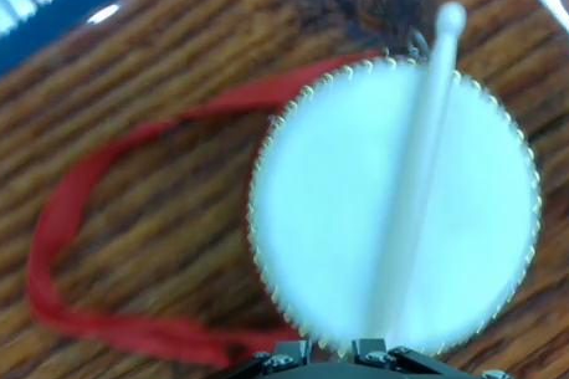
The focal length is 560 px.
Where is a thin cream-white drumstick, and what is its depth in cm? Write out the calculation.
Location: (419, 173)
Edges: (400, 168), (433, 176)
Size in pixels = √((433 - 400)² + (176 - 168)²) = 34 px
Physical size ≈ 1.8 cm
Distance from the camera = focal length · physical size / size in pixels = 560 · 1.8 / 34 = 29.6 cm
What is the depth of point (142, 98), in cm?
40.9
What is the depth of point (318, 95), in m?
0.30
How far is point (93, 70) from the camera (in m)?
0.41
